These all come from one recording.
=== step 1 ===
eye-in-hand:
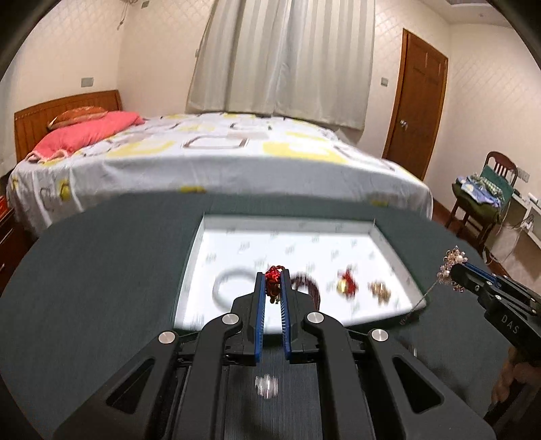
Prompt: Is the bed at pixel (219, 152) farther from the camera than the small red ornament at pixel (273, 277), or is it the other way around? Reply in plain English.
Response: The bed.

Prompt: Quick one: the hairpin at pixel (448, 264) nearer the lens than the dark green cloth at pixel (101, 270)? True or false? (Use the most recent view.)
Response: true

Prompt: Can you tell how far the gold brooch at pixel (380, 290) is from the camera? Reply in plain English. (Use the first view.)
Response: Somewhere near 27.1 cm.

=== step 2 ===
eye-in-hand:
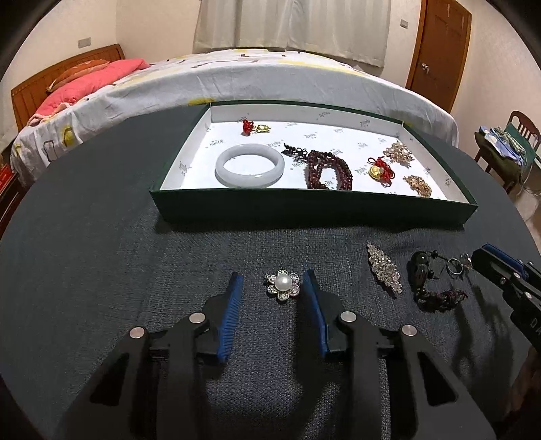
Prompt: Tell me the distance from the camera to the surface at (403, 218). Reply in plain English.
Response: Looks like 15.9 cm.

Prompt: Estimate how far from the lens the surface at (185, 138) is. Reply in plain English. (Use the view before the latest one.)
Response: It's about 72.7 cm away.

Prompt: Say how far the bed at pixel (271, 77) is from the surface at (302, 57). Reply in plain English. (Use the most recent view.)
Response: Close to 67.7 cm.

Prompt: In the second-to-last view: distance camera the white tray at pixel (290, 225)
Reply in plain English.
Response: Depth: 36.9 cm.

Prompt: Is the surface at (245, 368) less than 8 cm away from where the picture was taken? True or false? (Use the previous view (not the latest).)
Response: false

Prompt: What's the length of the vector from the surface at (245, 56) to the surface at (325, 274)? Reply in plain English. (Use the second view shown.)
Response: 103.1 cm or so.

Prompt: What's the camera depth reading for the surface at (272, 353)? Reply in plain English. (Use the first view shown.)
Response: 19.1 cm.

